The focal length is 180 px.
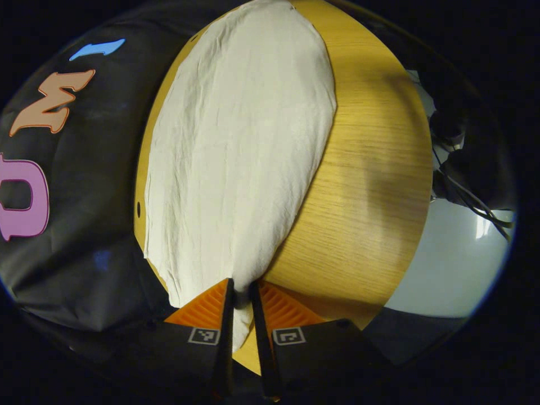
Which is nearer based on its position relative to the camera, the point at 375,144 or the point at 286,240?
the point at 375,144

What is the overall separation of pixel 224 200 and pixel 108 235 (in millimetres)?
549

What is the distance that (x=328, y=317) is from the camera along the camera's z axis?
0.096 m

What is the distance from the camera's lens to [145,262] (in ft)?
1.610

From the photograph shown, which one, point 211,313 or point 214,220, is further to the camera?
point 214,220

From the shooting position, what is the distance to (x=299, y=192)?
111mm

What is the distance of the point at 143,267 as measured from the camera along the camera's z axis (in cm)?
47.9

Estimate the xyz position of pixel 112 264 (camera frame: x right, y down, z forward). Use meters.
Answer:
(-0.502, 0.229, 0.382)

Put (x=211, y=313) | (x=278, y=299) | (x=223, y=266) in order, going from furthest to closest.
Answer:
(x=223, y=266), (x=278, y=299), (x=211, y=313)

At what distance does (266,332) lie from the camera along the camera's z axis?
6.7cm

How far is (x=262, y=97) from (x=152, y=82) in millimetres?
619

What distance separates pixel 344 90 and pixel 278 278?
0.522 ft

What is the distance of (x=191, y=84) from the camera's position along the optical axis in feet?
0.674

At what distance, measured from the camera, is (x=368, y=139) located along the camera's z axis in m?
0.088

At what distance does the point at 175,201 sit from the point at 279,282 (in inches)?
7.11

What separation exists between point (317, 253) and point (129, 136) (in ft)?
2.054

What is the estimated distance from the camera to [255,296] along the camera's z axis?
0.109 m

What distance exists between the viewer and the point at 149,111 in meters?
0.438

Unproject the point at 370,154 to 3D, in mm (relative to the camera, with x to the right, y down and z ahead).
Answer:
(59, -31, 89)

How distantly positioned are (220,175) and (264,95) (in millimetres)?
94

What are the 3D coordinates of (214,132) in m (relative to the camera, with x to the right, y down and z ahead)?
(-0.058, -0.086, 0.173)

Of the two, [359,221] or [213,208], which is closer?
[359,221]

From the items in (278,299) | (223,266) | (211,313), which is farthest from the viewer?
(223,266)
